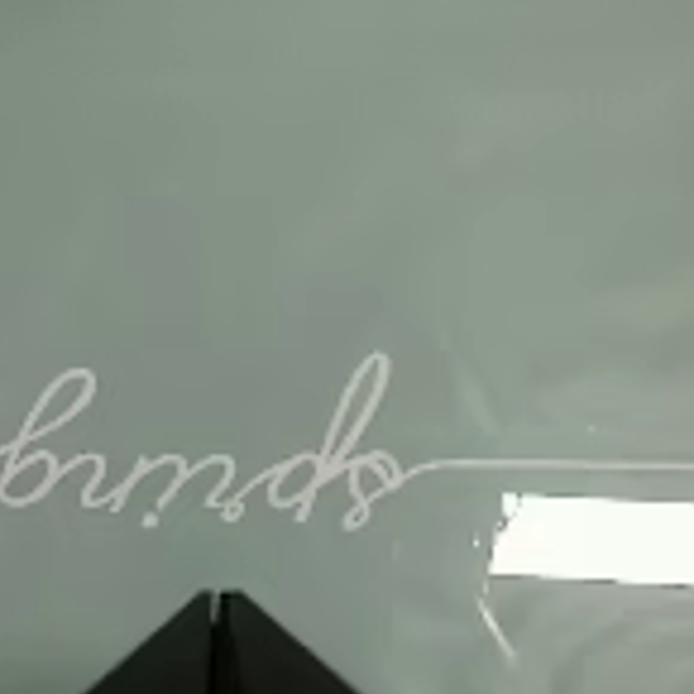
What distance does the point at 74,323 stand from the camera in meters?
0.25

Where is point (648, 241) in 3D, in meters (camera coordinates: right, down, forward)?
(0.063, -0.022, 0.246)

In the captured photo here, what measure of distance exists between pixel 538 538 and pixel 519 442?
28 mm

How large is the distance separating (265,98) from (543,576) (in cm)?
13.7

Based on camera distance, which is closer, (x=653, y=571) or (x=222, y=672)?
(x=222, y=672)

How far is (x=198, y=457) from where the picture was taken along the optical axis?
266 millimetres

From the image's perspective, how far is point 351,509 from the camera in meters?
0.27

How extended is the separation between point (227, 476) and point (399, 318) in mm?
58

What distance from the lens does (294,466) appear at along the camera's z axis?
0.876 feet

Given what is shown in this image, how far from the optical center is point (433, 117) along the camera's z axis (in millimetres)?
234

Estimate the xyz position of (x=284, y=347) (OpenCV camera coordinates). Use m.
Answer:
(-0.014, 0.000, 0.255)

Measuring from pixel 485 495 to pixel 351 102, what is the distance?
0.10 metres

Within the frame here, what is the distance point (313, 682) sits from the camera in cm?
15.0

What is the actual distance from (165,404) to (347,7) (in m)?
0.10

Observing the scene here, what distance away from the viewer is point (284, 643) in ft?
0.54

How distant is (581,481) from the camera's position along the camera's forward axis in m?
0.27

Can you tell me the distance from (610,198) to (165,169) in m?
0.09

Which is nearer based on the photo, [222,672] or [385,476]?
[222,672]

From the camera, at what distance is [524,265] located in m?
0.25

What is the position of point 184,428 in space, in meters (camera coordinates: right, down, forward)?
(-0.039, 0.020, 0.263)
